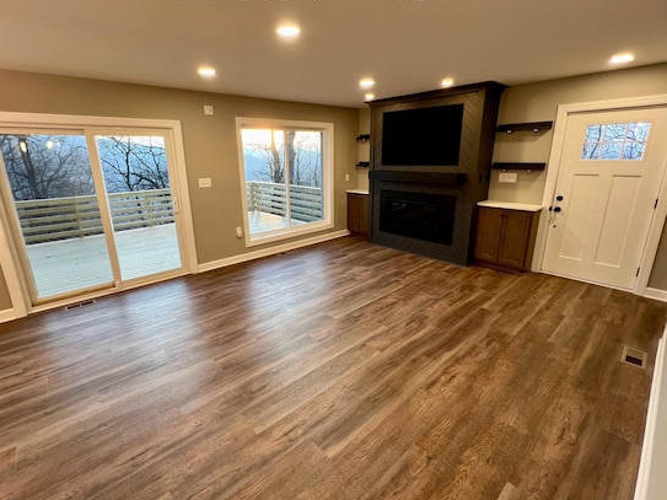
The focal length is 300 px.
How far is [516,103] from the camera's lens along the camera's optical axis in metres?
4.05

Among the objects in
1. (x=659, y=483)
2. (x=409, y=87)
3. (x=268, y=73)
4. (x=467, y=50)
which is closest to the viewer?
(x=659, y=483)

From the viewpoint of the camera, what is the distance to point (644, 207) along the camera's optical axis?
3467 millimetres

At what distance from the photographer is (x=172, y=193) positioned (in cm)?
383

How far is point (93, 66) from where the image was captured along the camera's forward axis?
8.53 feet

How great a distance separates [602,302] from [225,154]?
484cm

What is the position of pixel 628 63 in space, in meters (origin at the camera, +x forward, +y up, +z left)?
(3.11, 1.84, -2.86)

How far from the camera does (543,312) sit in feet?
10.6

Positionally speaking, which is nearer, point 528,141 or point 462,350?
point 462,350

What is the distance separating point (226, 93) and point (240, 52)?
6.00 ft

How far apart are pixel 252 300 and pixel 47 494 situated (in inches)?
83.9

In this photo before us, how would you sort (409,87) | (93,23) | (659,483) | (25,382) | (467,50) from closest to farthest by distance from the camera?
1. (659,483)
2. (93,23)
3. (25,382)
4. (467,50)
5. (409,87)

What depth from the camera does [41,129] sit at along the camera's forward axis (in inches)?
112

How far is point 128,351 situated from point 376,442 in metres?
2.11

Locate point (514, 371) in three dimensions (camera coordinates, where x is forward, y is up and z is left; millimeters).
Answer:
(2376, -885, -1311)

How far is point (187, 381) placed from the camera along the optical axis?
218cm

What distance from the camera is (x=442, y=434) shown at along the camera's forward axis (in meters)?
1.85

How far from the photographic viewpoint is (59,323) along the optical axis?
9.52 feet

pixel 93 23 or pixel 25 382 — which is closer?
pixel 93 23

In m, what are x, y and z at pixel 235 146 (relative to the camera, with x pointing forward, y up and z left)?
(4.26, 1.51, 1.45)

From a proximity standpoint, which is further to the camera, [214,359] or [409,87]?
[409,87]

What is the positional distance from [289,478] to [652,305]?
402cm

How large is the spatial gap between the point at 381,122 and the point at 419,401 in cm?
421
